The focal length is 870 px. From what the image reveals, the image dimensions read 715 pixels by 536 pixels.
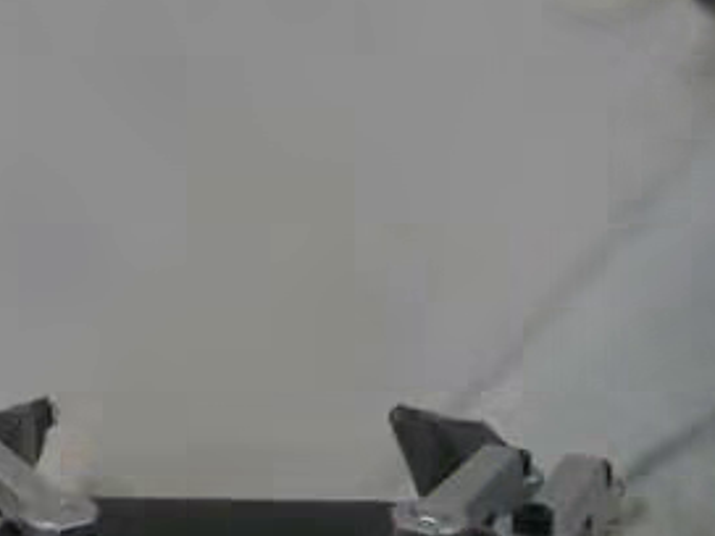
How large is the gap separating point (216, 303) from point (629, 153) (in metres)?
0.322

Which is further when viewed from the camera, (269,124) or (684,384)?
(269,124)

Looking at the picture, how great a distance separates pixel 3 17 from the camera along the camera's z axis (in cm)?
62.6

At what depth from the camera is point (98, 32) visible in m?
0.632

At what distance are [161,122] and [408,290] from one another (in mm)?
227

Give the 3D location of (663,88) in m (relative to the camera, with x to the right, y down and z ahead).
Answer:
(0.213, -0.129, 0.658)

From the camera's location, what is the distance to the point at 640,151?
26.17 inches

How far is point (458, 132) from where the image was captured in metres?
0.658

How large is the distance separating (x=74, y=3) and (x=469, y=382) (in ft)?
1.371

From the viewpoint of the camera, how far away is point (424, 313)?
2.231 ft

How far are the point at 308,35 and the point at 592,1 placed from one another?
1.076ft

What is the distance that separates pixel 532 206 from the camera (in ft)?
2.196

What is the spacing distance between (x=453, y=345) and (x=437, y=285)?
4.8 centimetres

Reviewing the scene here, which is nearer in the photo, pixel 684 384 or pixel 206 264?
pixel 684 384

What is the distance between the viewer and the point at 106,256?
2.171 feet

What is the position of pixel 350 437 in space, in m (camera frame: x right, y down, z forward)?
(-0.008, 0.131, 0.694)

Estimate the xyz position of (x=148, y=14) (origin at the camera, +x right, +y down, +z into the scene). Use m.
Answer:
(-0.158, -0.193, 0.632)

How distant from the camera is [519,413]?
62.0cm

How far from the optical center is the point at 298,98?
2.126 ft

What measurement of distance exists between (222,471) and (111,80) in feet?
1.054
